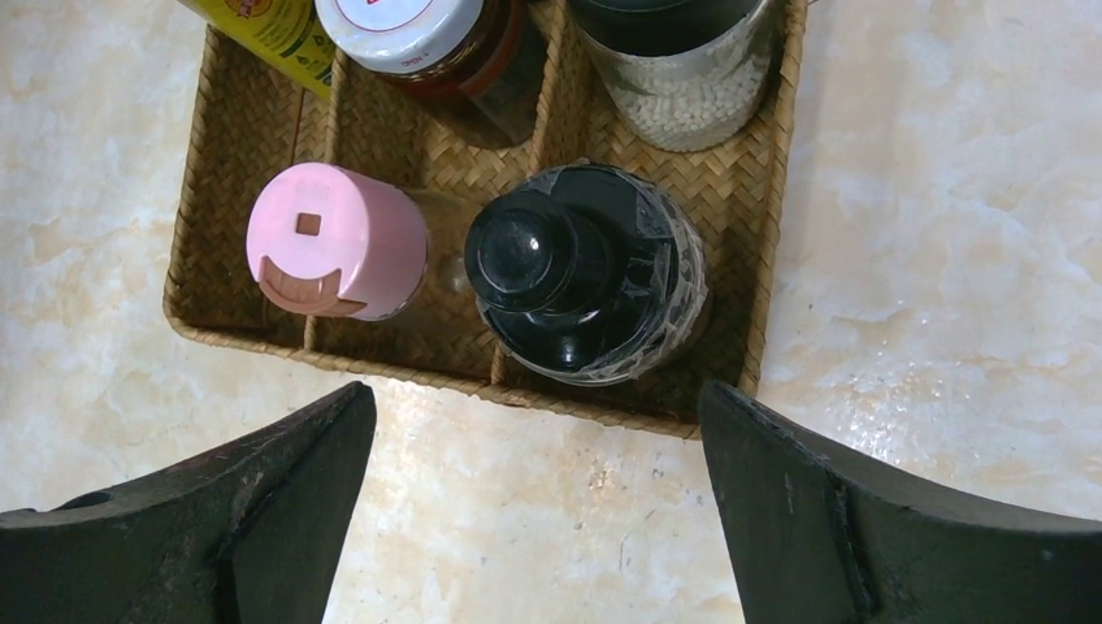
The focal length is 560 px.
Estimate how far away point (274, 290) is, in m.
0.17
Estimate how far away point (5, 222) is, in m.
0.38
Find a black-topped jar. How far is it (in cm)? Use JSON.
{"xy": [584, 256], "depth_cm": 12.1}
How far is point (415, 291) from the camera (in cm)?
19.3
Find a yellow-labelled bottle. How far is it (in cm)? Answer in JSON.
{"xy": [273, 26], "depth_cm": 22.4}
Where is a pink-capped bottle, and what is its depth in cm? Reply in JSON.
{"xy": [354, 241], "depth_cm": 16.5}
